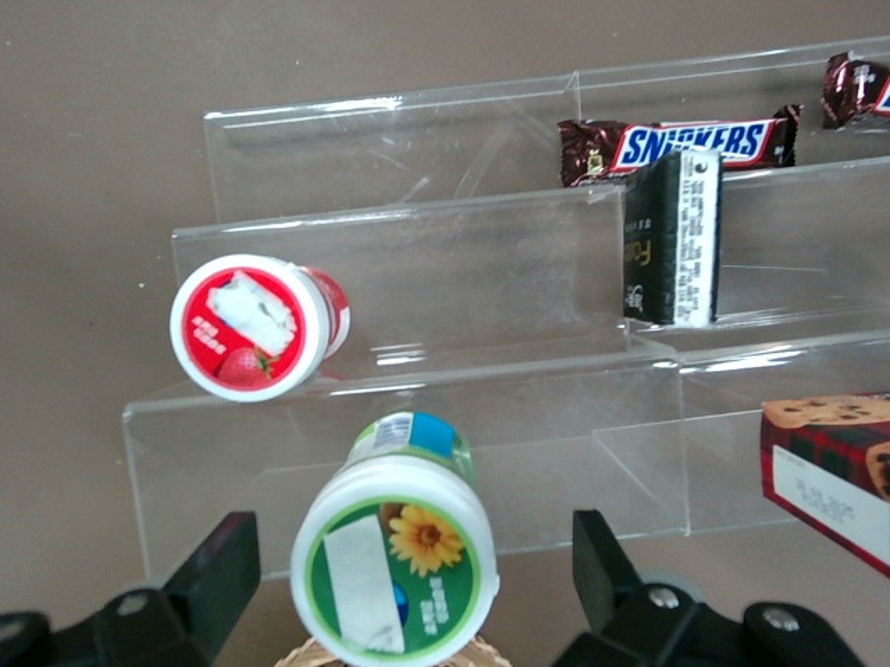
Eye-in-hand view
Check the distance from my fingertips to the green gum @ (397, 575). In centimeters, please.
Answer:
2.1 centimeters
